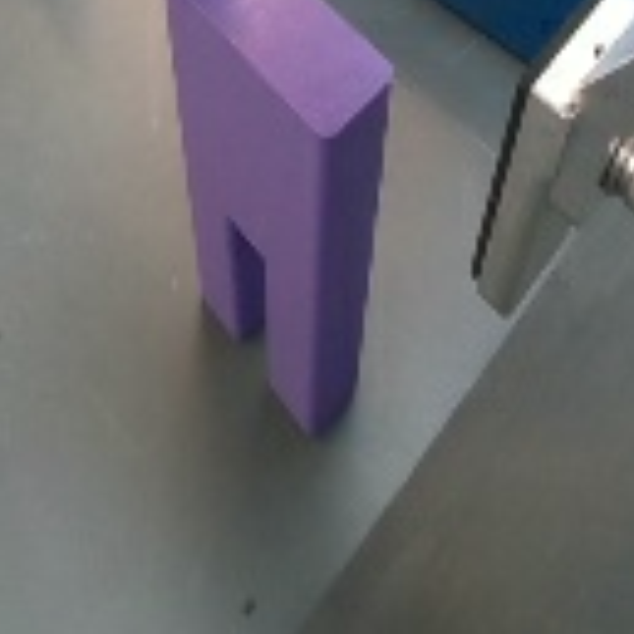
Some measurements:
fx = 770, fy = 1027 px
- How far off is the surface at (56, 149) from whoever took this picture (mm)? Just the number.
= 266
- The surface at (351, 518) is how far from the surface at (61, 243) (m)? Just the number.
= 0.116
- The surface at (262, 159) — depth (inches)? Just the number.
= 6.5
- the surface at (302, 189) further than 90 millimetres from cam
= yes
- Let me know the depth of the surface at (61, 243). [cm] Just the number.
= 25.1
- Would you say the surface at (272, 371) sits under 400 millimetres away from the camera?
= yes
